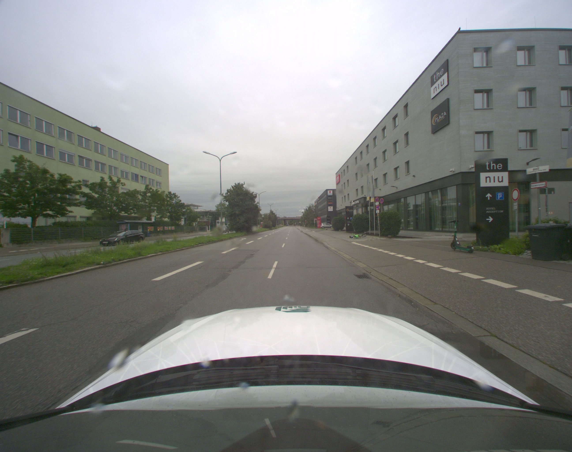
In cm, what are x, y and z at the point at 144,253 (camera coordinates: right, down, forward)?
(-709, 140, 1043)

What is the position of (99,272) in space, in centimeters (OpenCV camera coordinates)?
(-654, 160, 734)

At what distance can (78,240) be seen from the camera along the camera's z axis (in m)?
24.6

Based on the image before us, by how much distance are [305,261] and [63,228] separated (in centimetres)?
2925

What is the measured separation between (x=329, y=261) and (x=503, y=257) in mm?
5498

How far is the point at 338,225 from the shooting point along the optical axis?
38.8 metres

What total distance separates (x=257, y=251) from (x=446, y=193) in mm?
22511

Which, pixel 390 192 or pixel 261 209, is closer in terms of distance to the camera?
pixel 390 192

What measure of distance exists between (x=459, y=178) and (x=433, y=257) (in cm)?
1281

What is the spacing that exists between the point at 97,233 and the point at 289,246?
2764 cm

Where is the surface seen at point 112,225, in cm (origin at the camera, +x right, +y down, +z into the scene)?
(-2459, 7, 2958)

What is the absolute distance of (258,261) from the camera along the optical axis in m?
8.81

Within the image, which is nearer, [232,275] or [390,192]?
[232,275]

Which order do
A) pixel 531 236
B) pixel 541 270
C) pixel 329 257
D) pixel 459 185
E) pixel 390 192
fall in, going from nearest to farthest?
pixel 541 270 → pixel 531 236 → pixel 329 257 → pixel 459 185 → pixel 390 192

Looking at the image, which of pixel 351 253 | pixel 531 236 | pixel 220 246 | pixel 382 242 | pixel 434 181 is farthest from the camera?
pixel 434 181

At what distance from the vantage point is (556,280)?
177 inches

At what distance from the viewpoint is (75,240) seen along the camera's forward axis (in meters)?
24.2

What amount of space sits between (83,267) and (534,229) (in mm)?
14601

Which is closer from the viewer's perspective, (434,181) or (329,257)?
(329,257)

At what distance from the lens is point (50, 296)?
15.6ft

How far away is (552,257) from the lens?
20.1 feet

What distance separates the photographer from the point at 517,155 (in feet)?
52.6

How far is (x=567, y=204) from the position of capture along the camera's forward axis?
16011 millimetres
